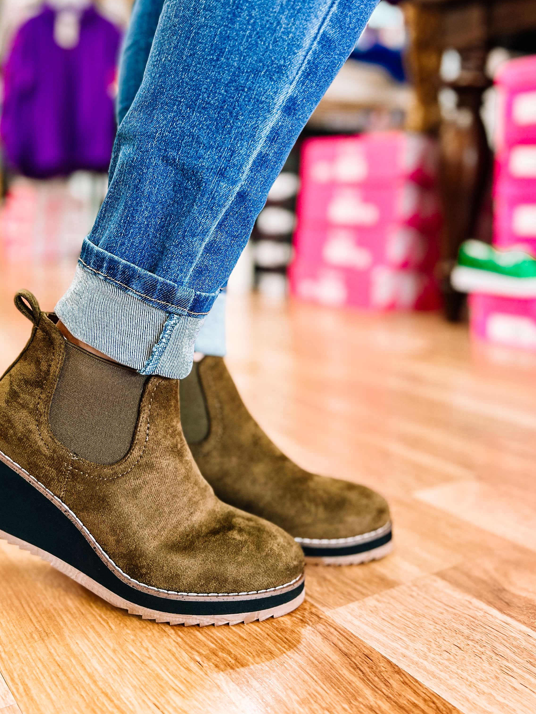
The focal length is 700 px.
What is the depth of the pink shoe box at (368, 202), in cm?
188.3
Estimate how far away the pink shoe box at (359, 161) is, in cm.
188.0
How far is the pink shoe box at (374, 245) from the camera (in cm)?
189.0
